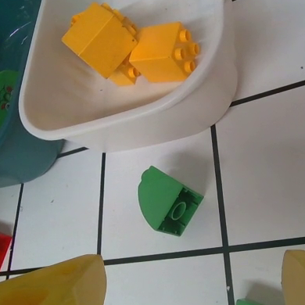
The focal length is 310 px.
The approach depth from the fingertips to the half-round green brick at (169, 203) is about 8.3 cm.
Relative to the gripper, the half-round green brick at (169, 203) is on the left.
